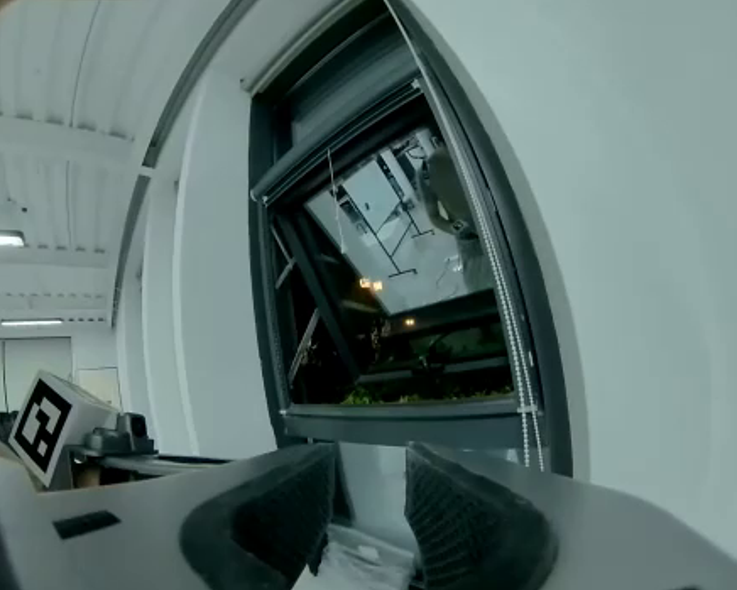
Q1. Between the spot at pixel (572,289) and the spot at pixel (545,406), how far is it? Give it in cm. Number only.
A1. 29.3

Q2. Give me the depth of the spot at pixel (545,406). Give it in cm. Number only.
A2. 33.4

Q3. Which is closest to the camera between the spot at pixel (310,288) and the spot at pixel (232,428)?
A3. spot at pixel (232,428)

